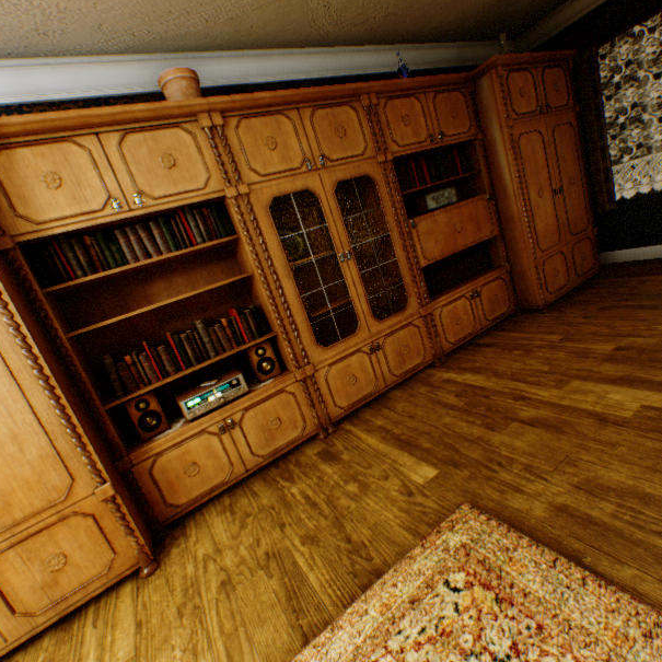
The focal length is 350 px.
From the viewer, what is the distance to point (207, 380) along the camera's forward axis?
105 inches

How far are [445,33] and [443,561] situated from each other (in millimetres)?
4932

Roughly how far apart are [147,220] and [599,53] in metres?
5.35

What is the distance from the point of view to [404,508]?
189 centimetres

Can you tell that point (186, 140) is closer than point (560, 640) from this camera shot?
No

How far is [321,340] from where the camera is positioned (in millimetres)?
3253

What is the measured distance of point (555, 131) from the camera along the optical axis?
12.6 ft

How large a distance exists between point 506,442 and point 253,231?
219 cm

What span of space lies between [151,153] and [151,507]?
89.5 inches

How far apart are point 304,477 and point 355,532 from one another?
0.68 metres

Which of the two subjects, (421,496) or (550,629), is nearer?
(550,629)

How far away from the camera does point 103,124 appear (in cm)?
208

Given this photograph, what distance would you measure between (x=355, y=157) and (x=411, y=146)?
26.4 inches

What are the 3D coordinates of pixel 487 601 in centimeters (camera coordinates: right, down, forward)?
(58, 100, 129)

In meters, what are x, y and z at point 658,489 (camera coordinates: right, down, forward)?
(1.43, 0.69, 1.51)

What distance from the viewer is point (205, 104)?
90.7 inches

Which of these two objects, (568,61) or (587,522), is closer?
(587,522)

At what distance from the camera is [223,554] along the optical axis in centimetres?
202

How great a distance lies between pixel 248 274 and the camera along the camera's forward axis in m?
2.59

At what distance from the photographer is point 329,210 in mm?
2842

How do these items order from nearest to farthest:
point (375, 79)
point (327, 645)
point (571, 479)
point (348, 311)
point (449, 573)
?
point (327, 645) → point (449, 573) → point (571, 479) → point (348, 311) → point (375, 79)

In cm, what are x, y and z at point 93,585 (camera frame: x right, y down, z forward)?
(-131, 141, 196)

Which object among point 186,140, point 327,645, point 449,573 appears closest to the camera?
point 327,645
